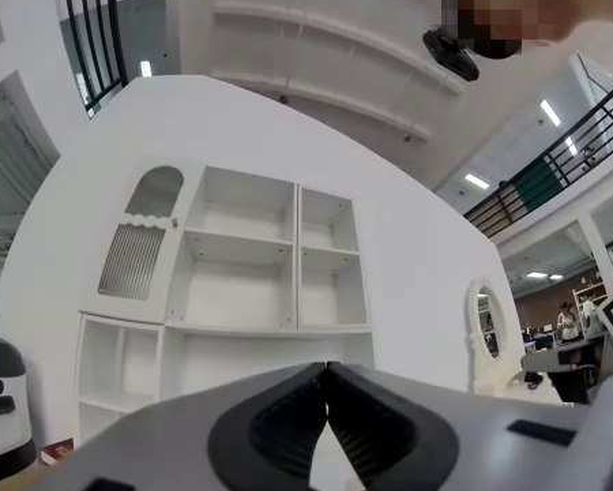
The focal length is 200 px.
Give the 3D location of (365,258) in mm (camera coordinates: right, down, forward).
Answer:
(329, 70, 1107)

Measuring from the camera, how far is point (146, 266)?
0.553 meters

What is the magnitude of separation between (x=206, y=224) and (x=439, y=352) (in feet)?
4.732

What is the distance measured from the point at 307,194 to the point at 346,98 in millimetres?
4616

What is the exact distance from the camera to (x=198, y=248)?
0.777m

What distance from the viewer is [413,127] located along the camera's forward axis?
4549 mm

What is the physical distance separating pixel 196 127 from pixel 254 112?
499 mm

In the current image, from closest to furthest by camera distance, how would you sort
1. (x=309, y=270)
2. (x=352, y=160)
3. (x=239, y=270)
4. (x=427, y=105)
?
(x=239, y=270) < (x=309, y=270) < (x=352, y=160) < (x=427, y=105)

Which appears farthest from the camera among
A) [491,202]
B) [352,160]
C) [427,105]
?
[427,105]

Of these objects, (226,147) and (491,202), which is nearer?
(226,147)

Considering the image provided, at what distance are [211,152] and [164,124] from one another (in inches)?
20.46

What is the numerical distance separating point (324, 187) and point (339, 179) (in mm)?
165

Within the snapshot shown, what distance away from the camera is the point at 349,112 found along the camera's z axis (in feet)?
14.313

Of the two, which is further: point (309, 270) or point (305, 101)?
point (305, 101)

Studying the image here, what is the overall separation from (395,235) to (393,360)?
77.5 cm

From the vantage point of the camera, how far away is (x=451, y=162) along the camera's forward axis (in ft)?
13.848

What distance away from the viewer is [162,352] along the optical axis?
0.475 m

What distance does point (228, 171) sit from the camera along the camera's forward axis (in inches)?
33.20

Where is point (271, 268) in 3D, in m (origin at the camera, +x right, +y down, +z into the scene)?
(-0.162, 0.104, 0.947)

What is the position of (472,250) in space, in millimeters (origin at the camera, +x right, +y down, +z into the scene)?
(1480, 16, 1525)

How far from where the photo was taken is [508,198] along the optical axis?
2918 mm

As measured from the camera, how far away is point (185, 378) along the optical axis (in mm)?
660

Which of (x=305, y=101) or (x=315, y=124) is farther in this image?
(x=305, y=101)
